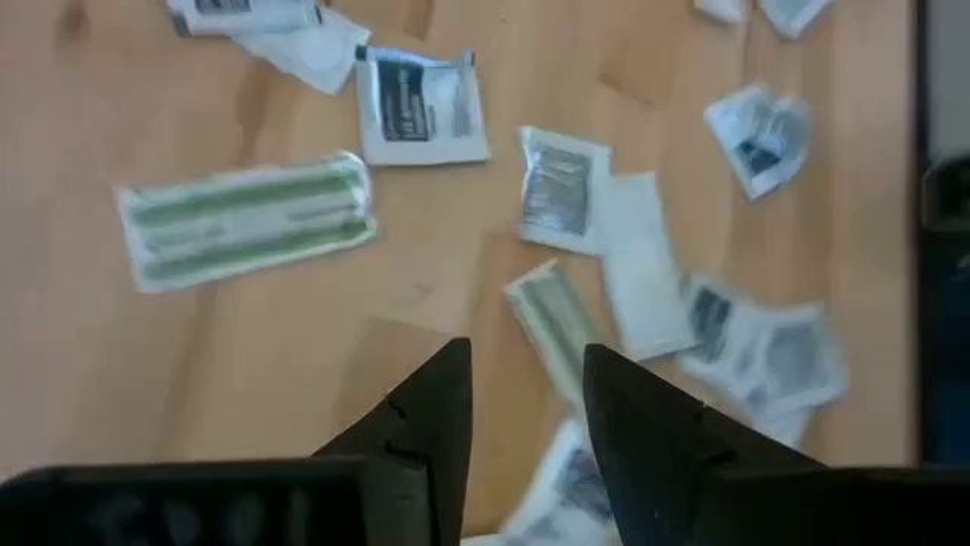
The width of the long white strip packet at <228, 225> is 1.5 inches.
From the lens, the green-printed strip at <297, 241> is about 7.7 inches away.
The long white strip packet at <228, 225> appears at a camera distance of 7.5 inches.
